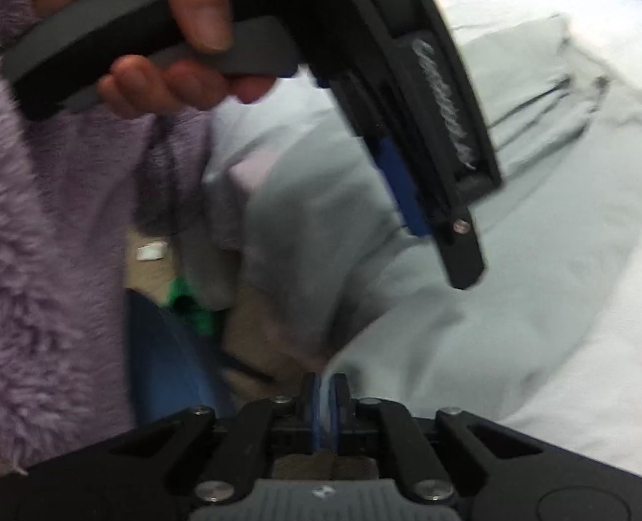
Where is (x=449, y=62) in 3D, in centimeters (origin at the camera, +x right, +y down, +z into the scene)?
(3.4, -5.5, 8.7)

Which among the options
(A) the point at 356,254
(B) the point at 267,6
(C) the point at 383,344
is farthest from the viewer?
(A) the point at 356,254

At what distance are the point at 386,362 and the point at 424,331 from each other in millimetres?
27

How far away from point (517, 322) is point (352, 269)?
104mm

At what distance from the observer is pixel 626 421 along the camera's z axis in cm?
15.1

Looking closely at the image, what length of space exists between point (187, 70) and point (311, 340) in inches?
7.38

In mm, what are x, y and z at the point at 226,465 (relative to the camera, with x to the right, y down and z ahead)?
(-18, 37, 60)

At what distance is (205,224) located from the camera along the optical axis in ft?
1.220

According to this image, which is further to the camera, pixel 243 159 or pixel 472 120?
pixel 243 159

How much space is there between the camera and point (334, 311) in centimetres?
23.4

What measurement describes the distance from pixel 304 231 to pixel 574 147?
9.28 inches

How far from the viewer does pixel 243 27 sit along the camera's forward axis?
114 millimetres

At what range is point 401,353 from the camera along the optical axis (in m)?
0.193

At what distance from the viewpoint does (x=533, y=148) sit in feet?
0.814

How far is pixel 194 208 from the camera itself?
1.148ft

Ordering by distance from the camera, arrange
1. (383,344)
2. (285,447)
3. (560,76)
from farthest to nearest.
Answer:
(560,76) → (383,344) → (285,447)

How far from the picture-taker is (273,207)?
0.885 feet

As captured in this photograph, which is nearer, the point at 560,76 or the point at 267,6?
the point at 267,6

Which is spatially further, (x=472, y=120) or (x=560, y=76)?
(x=560, y=76)

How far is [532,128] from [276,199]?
8.85 inches

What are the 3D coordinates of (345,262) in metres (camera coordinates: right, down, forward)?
(0.015, 0.001, 0.230)

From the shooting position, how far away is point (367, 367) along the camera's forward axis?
7.51 inches

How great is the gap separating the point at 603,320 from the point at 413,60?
0.662 ft
